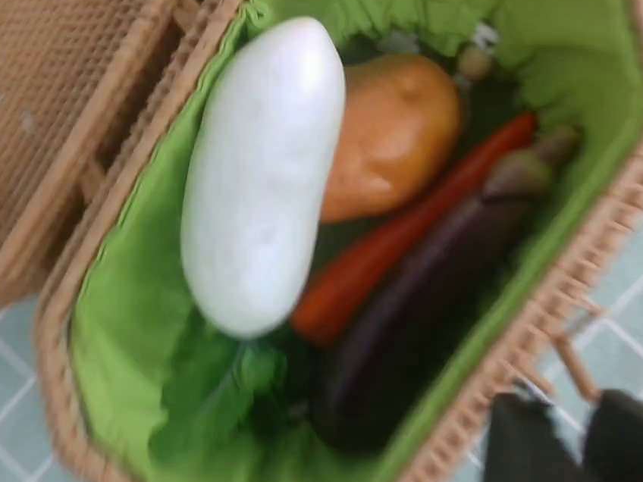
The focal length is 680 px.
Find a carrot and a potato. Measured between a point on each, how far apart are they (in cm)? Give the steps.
Carrot: at (407, 233), depth ~ 31.4 cm
Potato: at (396, 134), depth ~ 28.4 cm
Offset across the image ~ 4.1 cm
Depth offset = 31.4 - 28.4 = 3.0 cm
Total distance = sqrt(offset across the image**2 + depth offset**2) = sqrt(4.1**2 + 3.0**2) = 5.1 cm
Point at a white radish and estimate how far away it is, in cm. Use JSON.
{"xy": [263, 179], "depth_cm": 24.6}
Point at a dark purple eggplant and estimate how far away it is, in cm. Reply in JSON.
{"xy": [422, 316], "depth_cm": 28.3}
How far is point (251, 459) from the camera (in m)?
0.308
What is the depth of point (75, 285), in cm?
25.4
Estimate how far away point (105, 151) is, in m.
0.273
